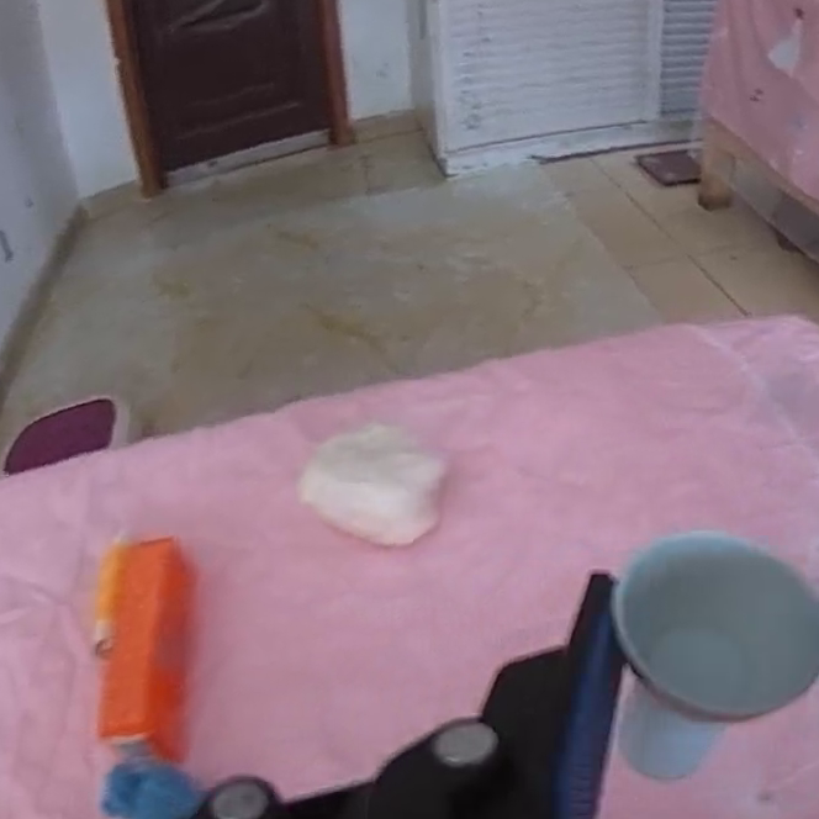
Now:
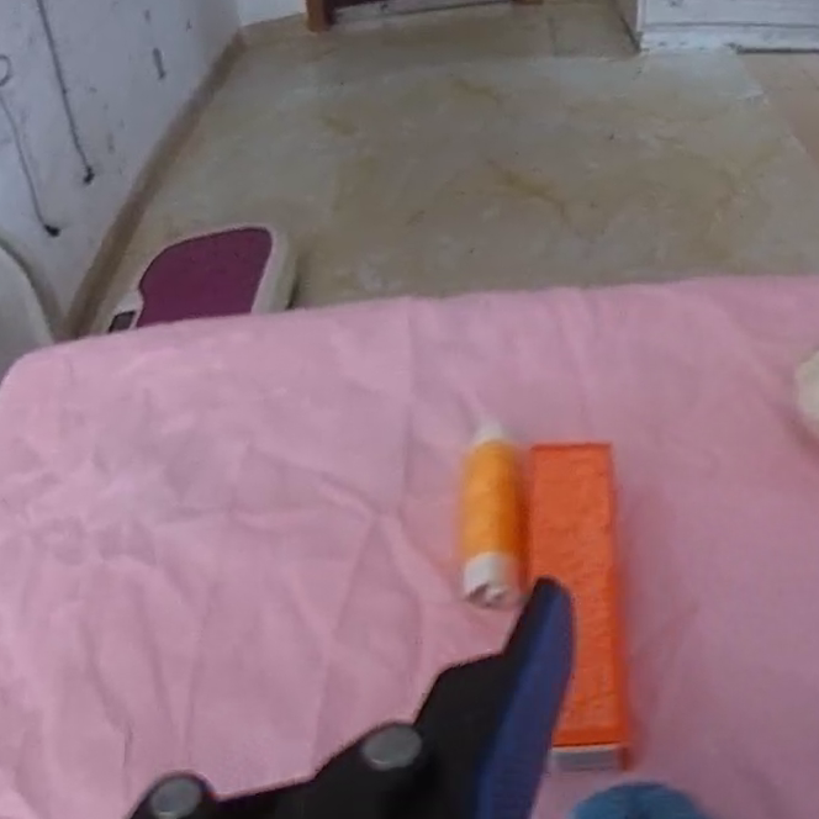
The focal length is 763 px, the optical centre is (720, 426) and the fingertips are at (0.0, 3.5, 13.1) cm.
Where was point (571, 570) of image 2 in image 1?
[138, 624]
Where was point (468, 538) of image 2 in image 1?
[95, 613]
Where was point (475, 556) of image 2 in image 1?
[96, 624]
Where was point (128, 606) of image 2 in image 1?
out of view
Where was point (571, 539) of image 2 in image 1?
[142, 603]
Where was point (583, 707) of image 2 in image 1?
[127, 712]
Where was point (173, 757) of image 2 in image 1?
out of view
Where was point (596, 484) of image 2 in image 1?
[159, 564]
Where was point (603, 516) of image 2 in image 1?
[160, 586]
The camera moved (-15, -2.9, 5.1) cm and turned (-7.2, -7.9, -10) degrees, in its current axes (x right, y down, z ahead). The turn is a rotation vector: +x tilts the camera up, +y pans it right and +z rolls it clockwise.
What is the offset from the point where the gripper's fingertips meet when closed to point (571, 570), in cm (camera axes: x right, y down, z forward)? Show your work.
Match in image 1: (138, 624)
Lens distortion: too large to triangulate
Depth ≈ 19.0 cm
Right of the camera = (x − centre x) × depth ÷ focal length = (571 − 720) × 19.0 ÷ 763 = -3.7 cm
Down from the camera = (y − centre y) × depth ÷ focal length = (570 − 426) × 19.0 ÷ 763 = 3.6 cm
From the fingertips = (right, down, depth) − fingertips = (-3.7, 3.6, 19.0) − (0.0, 3.5, 13.1) = (-3.7, 0.1, 5.9) cm
Between the fingers? no
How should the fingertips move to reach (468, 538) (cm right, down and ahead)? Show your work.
Match in image 1: (95, 613)
Lens distortion: too large to triangulate
Depth ≈ 20.4 cm
Right of the camera ≈ -7.1 cm
Down from the camera ≈ 3.1 cm
From the fingertips = (right, down, depth) − fingertips = (-7.1, 3.1, 20.4) − (0.0, 3.5, 13.1) = (-7.1, -0.4, 7.3) cm
Between the fingers? no
